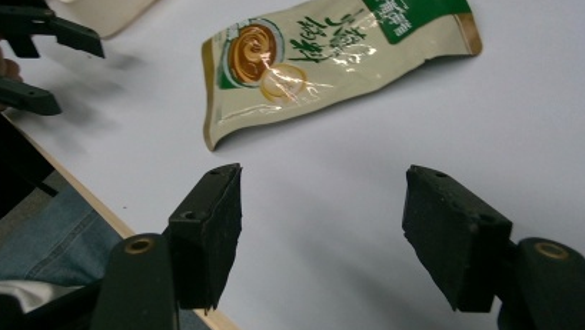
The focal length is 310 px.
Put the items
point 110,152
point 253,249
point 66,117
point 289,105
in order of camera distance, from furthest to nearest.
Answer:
1. point 66,117
2. point 110,152
3. point 289,105
4. point 253,249

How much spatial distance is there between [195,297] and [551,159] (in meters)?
0.148

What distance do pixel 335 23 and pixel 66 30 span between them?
22.9cm

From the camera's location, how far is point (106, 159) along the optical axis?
0.239 meters

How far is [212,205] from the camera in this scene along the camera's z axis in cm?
7.5

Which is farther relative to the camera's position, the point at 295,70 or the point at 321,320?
the point at 295,70

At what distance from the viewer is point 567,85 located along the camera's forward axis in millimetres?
145

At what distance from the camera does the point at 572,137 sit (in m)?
0.132

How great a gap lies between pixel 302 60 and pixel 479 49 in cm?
10.2

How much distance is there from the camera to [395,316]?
118 millimetres

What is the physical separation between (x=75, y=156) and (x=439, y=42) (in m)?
0.284

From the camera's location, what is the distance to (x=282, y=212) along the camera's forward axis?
159 mm

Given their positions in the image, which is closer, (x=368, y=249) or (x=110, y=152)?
(x=368, y=249)

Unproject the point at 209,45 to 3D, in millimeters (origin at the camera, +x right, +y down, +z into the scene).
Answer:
(-66, -96, 247)

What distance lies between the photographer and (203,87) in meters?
0.245

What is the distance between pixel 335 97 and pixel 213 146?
8.1 centimetres

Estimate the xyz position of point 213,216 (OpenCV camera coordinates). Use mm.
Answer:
(-18, 12, 73)

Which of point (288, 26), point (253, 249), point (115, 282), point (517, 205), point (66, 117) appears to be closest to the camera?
point (115, 282)

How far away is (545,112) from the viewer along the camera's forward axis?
14.1cm

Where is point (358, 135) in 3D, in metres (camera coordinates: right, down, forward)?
(0.036, -0.016, 0.169)

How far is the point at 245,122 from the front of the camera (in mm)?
191

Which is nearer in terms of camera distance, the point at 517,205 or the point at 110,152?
the point at 517,205

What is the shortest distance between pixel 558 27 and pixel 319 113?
0.441 ft
